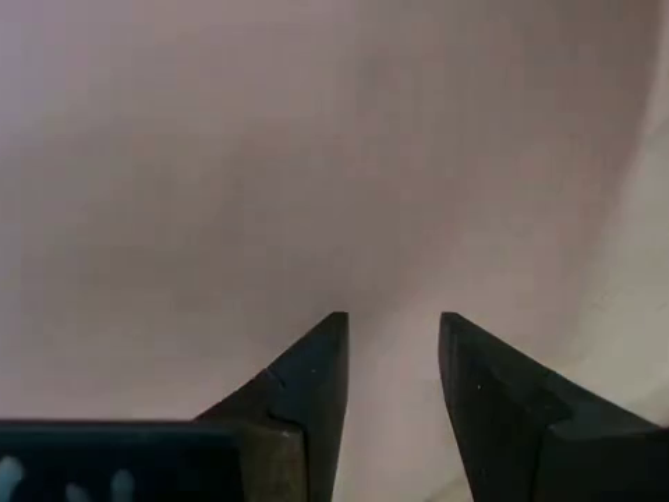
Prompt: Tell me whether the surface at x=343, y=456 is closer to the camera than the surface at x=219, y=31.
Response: No.

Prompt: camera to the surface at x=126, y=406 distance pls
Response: It's roughly 13.1 centimetres from the lens.

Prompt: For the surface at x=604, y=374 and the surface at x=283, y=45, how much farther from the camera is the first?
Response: Something like 2.4 centimetres.

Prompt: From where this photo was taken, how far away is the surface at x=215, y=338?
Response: Depth: 12.7 centimetres.

